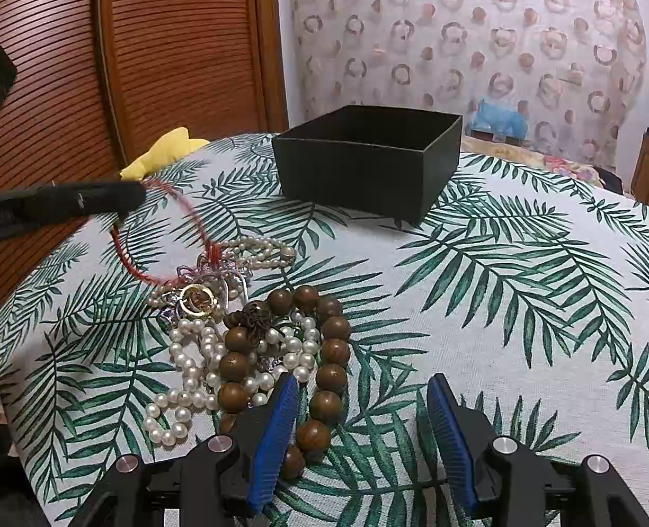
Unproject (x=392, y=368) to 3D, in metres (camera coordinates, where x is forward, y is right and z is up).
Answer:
(0.141, 0.031, -0.048)

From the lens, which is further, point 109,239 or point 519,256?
point 109,239

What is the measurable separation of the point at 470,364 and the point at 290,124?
8.507 feet

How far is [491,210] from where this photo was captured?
238 mm

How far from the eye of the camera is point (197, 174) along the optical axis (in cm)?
39.0

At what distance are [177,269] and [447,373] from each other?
19.4cm

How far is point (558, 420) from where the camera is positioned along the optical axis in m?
0.102

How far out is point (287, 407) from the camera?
0.330 ft

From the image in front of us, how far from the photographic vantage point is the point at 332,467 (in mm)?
108

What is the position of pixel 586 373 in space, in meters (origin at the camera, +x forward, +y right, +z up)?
(0.115, 0.128, -0.051)

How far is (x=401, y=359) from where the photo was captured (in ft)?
0.472

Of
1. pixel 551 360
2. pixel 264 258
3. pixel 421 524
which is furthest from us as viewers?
pixel 264 258

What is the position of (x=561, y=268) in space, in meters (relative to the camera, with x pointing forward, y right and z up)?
(0.175, 0.156, 0.001)

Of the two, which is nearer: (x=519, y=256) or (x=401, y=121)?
(x=519, y=256)

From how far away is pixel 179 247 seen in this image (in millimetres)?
251

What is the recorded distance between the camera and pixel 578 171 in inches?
40.28

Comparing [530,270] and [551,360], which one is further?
[530,270]

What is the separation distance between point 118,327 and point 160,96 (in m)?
1.027

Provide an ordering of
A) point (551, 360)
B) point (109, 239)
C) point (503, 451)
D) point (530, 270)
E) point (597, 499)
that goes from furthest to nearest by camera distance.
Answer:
1. point (109, 239)
2. point (530, 270)
3. point (551, 360)
4. point (503, 451)
5. point (597, 499)

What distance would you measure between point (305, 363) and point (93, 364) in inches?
5.67

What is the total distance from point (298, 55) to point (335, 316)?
8.111 ft

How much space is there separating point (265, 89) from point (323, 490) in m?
1.570

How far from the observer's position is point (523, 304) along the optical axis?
6.19 inches
